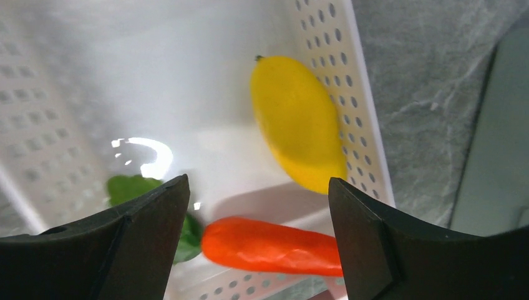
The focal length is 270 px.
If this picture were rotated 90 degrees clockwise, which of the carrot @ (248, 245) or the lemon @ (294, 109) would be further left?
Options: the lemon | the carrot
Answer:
the carrot
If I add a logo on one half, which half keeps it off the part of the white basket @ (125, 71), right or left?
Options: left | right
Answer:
right
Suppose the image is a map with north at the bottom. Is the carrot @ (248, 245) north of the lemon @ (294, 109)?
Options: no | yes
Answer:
yes
